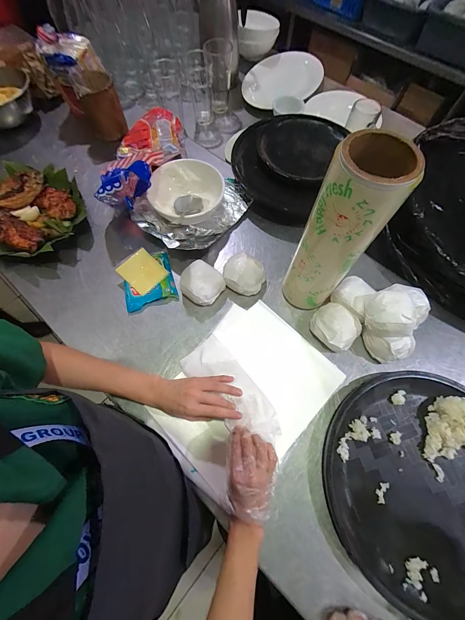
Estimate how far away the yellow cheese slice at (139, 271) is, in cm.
55.9
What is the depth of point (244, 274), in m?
0.53
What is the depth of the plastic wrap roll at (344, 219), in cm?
42.3
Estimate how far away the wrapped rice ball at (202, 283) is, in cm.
54.5
